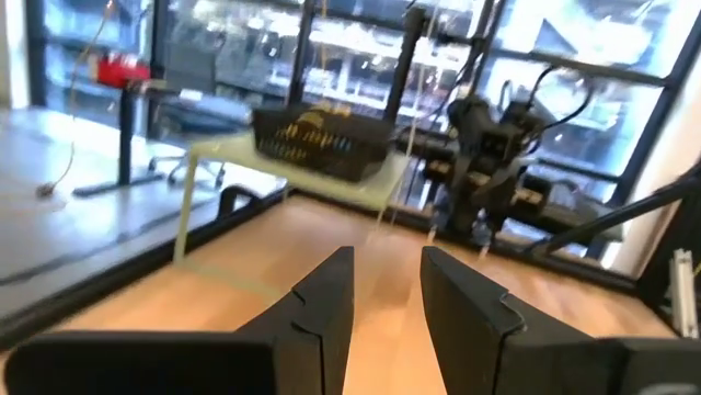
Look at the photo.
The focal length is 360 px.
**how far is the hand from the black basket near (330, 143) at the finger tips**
10.8 inches

